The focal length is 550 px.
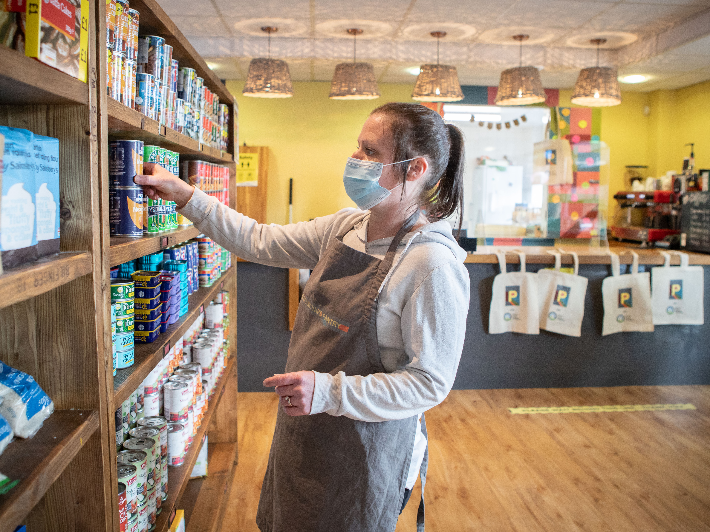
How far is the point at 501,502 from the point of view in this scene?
2.62 meters

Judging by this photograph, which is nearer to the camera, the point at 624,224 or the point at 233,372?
the point at 233,372

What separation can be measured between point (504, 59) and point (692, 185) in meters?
2.19

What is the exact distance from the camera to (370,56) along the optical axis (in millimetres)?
5475

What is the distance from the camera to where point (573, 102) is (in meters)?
4.86

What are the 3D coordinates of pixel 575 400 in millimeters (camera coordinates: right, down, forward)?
(1547, 949, 3928)

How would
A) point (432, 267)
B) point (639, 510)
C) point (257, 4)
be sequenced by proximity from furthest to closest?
point (257, 4)
point (639, 510)
point (432, 267)

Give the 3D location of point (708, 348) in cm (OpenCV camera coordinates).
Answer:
(269, 63, 429)

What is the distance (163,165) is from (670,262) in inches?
152

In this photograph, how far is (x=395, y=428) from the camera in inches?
55.0

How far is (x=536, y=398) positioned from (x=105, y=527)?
3453 mm

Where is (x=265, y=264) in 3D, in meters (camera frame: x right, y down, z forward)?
(-0.30, -0.01, 1.80)

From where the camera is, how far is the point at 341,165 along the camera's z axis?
6799mm

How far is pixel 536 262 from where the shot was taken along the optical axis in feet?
13.2

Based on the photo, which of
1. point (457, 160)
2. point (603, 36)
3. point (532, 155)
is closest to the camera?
point (457, 160)

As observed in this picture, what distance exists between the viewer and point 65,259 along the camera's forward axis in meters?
0.86

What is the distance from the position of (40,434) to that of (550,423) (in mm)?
3236

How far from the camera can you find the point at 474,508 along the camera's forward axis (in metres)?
2.56

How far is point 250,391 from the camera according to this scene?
3.96m

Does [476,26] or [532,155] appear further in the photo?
[532,155]

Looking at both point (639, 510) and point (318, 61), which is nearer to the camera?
point (639, 510)

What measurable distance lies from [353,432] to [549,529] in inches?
60.8

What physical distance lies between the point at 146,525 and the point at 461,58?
5.33 metres
